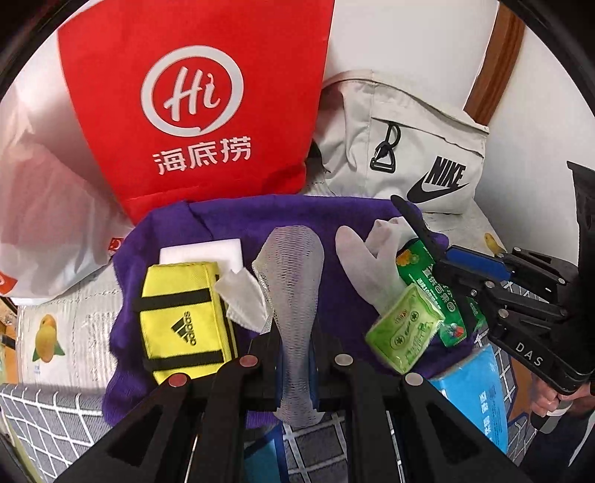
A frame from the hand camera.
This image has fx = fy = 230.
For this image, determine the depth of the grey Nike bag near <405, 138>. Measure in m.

About 0.226 meters.

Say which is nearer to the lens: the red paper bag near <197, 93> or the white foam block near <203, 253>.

The red paper bag.

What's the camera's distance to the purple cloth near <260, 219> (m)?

About 0.250 meters.

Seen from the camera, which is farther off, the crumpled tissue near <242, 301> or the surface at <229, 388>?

The crumpled tissue near <242, 301>.

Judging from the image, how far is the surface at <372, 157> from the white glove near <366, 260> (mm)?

About 131 millimeters.

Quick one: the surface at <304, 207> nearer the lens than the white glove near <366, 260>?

No.

